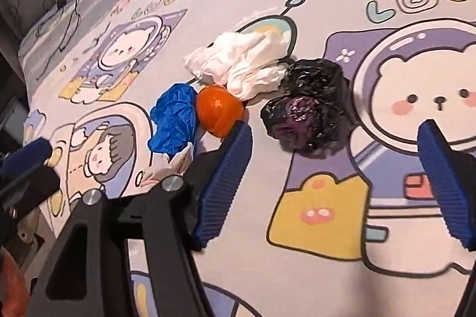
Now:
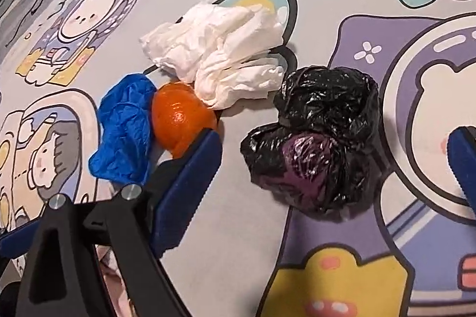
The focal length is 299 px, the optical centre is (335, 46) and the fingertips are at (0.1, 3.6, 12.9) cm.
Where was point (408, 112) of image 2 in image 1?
[370, 89]
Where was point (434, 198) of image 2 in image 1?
[386, 139]
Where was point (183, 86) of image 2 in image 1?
[219, 86]
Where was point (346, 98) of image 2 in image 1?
[321, 74]
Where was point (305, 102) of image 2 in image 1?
[297, 77]
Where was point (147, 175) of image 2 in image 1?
[194, 149]
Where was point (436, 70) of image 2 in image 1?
[391, 61]
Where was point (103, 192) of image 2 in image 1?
[158, 164]
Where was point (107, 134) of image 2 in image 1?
[162, 123]
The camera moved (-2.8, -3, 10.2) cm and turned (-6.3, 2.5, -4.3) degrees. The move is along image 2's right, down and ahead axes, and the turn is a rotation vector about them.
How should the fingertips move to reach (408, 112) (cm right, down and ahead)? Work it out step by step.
Same point in image 1: (370, 89)
Lens distortion: small
Without the rotation = (370, 89) rotated by (6.3, -2.5, 4.3) degrees = (355, 58)
Shift in y = 58 - 112 = -54 px
Pixels from centre = 58 - 46 = 12 px
Depth = (focal length × move down - pixels from centre × move ahead) / shift = (299 × (-3) - 12 × 10.2) / (-54) = (-897 - 122.4) / (-54) = -1019.4 / (-54) = 18.9 cm
Right of the camera ≈ 4.8 cm
Down from the camera ≈ 4.3 cm
From the fingertips = (right, down, depth) - fingertips = (4.8, 4.3, 18.9) - (0.1, 3.6, 12.9) = (4.7, 0.7, 6.0) cm
Would closing now pinch that exact spot? no
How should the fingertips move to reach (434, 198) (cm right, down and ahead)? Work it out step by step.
Same point in image 1: (386, 139)
Lens distortion: too large to triangulate
Depth ≈ 14.3 cm
Right of the camera ≈ 5.4 cm
Down from the camera ≈ 8.4 cm
From the fingertips = (right, down, depth) - fingertips = (5.4, 8.4, 14.3) - (0.1, 3.6, 12.9) = (5.3, 4.8, 1.4) cm
Would closing now pinch that exact spot? no
